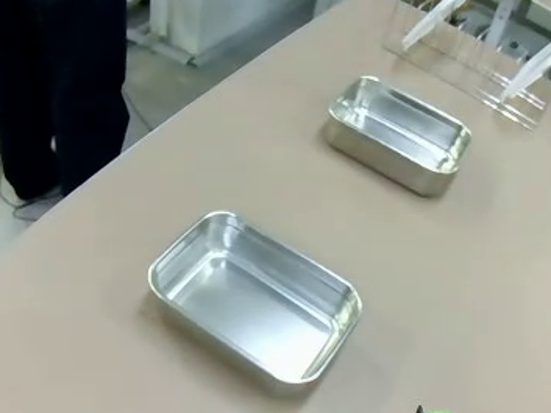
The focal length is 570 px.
[request] Find which of the surface at (280, 8) and the surface at (170, 190) lies farther from the camera.
[reply] the surface at (280, 8)
[request] Find which of the surface at (375, 401) and the surface at (295, 72) lies farther from the camera.
[reply] the surface at (295, 72)
[request] Find which of the surface at (331, 194) and the surface at (408, 119) lies farther from the camera.
[reply] the surface at (408, 119)
[request] The surface at (356, 195) and the surface at (280, 8): distance?
[reply] about 230.1 cm
[request] Please tell me the depth of the surface at (356, 195) as seen from the camera.
[reply] about 70.3 cm
[request] Straight-line distance, the surface at (170, 190) to the surface at (295, 72)?
[reply] about 32.5 cm
